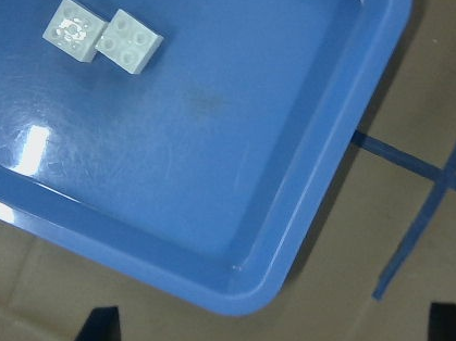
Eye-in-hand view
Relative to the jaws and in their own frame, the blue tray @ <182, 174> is 5.0 cm to the left, 0.4 cm up and 21.2 cm forward.
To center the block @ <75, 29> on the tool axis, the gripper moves 12.0 cm to the left and 10.7 cm up.
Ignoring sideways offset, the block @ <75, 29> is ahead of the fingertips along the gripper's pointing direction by 19.7 cm.
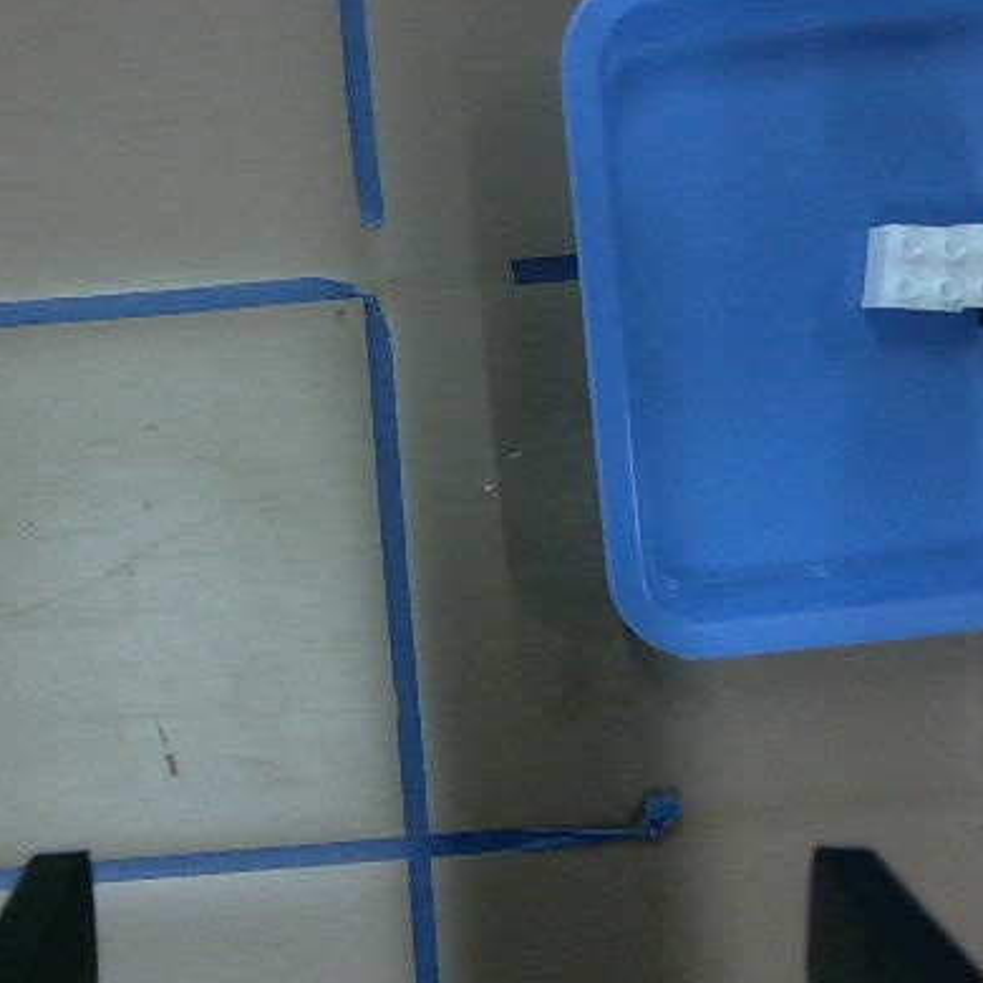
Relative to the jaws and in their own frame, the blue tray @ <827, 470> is 17.5 cm to the right, 1.0 cm up and 32.7 cm forward.
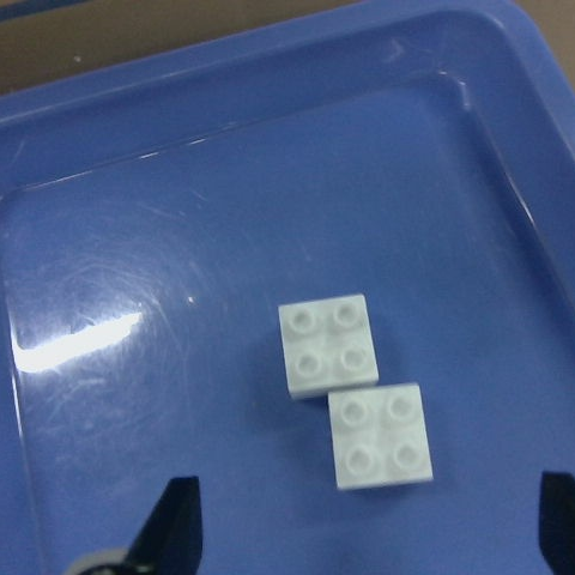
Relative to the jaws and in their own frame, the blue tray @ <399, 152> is 2.1 cm to the right, 10.7 cm up and 10.1 cm forward.
